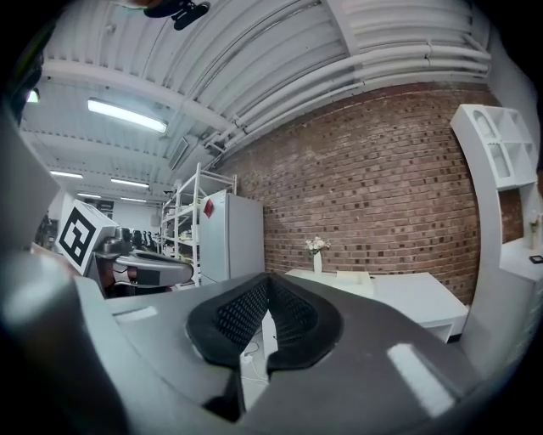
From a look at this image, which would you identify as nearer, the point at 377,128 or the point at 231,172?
the point at 377,128

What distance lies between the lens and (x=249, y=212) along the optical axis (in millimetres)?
1307

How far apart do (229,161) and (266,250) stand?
5.587 feet

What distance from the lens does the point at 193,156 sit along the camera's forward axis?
211.6cm

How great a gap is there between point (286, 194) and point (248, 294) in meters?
1.371

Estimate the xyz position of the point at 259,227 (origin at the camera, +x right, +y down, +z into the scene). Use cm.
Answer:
(-13.6, 15.1, 141.8)

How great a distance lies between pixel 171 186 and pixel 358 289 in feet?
17.789

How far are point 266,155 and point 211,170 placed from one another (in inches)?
60.28

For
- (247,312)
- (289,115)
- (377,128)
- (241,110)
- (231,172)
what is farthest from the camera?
(231,172)

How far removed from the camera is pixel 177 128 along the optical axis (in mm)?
1693

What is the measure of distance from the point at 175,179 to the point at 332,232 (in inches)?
173.64

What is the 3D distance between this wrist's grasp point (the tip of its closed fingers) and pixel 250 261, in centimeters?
123.3

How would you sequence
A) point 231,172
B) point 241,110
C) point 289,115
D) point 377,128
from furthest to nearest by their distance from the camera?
point 231,172 > point 241,110 > point 289,115 > point 377,128

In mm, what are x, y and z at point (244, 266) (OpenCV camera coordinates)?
(-256, 506, 1170)

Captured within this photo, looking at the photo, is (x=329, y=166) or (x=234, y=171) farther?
(x=234, y=171)

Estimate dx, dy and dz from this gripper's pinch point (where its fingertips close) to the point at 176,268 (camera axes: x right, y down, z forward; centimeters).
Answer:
(-11.5, 1.7, 3.1)

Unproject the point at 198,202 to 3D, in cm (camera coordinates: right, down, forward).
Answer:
(-85.8, -13.0, 138.3)

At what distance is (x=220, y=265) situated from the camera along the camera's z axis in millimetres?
1048

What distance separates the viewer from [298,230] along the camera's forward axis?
1.283 m

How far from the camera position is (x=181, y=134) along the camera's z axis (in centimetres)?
184.9

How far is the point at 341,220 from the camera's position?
1044mm

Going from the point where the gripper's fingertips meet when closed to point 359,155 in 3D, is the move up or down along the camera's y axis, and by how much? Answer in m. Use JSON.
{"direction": "up", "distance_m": 0.576}

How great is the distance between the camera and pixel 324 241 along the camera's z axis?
3.663 ft

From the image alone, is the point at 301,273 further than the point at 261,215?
No

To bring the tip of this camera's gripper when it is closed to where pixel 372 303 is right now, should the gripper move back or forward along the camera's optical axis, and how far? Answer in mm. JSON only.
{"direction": "back", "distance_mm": 51}

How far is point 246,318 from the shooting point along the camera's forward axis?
0.072m

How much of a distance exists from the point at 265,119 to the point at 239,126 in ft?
1.194
